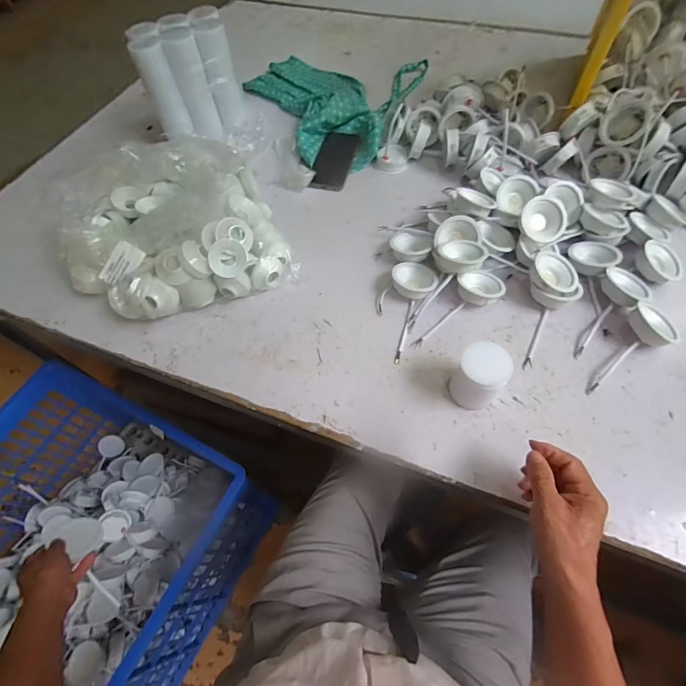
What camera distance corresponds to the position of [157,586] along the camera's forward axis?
81.7 centimetres

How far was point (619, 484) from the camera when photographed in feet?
1.456

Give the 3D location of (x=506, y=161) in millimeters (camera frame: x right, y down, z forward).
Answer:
(308, -342, 707)

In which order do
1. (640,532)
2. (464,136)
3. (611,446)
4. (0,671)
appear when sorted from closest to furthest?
(0,671)
(640,532)
(611,446)
(464,136)

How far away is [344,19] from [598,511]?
139.2 centimetres

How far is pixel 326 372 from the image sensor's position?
1.785ft

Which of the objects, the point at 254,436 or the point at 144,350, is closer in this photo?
the point at 144,350

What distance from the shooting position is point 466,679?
461 mm

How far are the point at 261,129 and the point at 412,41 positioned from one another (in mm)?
547

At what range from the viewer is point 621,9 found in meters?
0.564

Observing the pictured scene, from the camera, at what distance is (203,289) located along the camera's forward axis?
59.0 cm

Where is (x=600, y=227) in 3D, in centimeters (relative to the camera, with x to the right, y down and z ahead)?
(41.4, -18.6, 60.4)

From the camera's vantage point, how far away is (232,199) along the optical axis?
60.0 centimetres

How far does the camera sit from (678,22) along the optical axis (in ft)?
2.343

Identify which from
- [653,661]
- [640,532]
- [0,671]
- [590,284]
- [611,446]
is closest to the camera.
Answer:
[0,671]

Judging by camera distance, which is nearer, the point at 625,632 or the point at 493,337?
the point at 493,337

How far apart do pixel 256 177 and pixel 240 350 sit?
40.6 centimetres

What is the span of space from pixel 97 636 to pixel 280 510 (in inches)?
19.05

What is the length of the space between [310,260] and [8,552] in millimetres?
1183

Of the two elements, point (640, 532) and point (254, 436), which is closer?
point (640, 532)

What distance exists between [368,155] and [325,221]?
0.622 ft

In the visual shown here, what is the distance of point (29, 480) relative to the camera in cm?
104.0

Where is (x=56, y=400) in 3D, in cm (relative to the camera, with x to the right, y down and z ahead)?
(-74.9, 15.0, 98.1)
